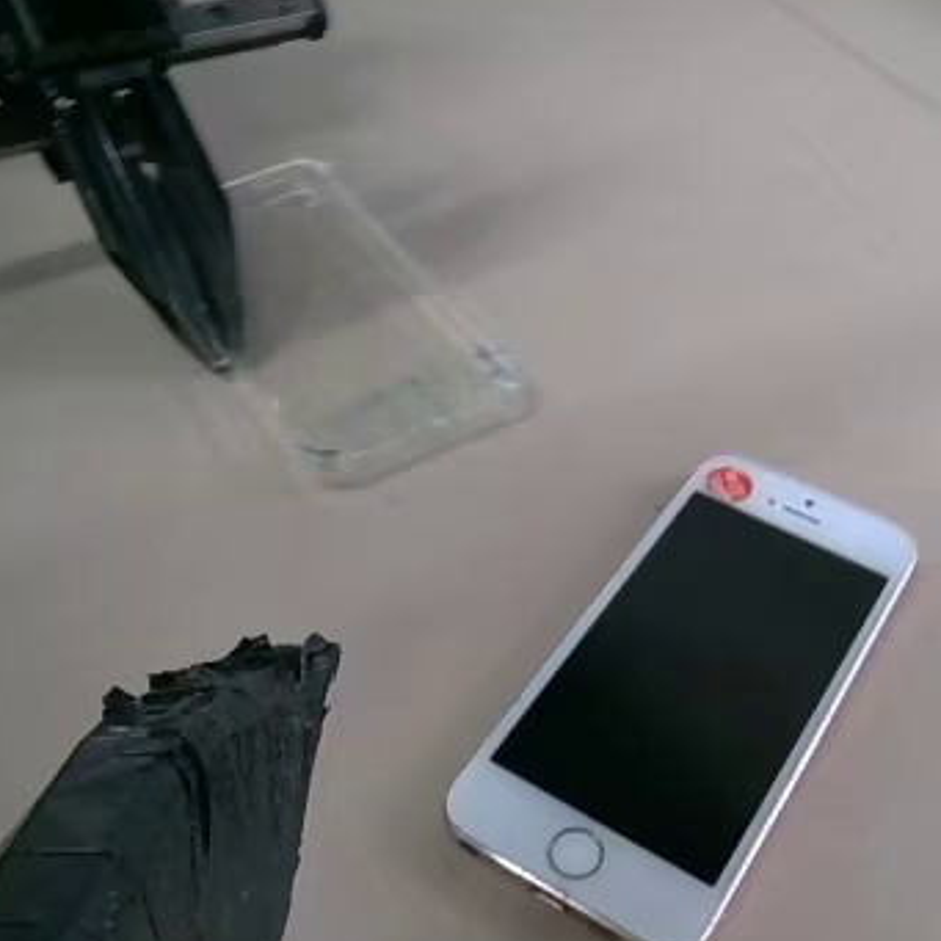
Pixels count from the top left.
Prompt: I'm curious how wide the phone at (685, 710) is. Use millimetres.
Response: I'd estimate 56mm.

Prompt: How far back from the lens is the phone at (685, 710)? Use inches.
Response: It's about 8.7in away.

